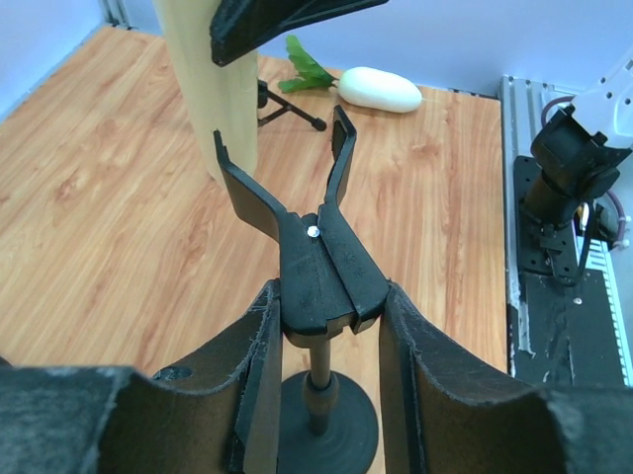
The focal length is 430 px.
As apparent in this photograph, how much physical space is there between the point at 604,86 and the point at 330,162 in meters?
0.328

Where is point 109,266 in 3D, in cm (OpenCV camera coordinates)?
(-23.0, 3.3, 48.6)

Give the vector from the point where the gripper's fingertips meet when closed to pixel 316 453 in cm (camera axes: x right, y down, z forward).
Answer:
(-0.6, 16.8, 21.5)

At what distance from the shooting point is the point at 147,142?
0.604 m

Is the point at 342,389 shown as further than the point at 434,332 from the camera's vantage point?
Yes

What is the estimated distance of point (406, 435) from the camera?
91 mm

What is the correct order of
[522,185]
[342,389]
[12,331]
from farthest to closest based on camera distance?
1. [522,185]
2. [12,331]
3. [342,389]

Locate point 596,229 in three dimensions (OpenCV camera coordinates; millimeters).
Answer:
(365, -10, 534)

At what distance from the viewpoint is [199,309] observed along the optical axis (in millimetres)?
459

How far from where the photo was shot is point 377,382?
41.7 centimetres

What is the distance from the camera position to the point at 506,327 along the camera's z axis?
46.0cm

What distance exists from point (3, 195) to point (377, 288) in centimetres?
58.0

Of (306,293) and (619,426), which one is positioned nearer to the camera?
(619,426)

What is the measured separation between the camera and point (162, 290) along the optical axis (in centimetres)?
47.0

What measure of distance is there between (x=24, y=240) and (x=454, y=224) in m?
0.511

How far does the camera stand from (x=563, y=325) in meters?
0.455

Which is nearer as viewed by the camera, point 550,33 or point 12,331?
point 12,331

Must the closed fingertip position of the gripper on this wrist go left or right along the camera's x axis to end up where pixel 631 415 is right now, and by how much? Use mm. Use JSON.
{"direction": "right", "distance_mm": 18}

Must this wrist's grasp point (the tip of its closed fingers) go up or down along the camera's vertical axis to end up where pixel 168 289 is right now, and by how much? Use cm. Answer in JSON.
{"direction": "down", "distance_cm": 3.9}

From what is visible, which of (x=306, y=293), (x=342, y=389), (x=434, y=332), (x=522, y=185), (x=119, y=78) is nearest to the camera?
(x=434, y=332)

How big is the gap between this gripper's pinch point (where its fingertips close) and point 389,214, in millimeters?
406

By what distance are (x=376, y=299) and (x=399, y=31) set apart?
0.712m

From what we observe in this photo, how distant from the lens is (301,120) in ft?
2.107

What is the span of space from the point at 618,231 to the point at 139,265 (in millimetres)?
590

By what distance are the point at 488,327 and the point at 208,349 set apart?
43.0 cm

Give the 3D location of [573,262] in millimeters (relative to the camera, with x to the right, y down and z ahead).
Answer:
(310, 31, 497)

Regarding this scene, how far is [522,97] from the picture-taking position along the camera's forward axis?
703 millimetres
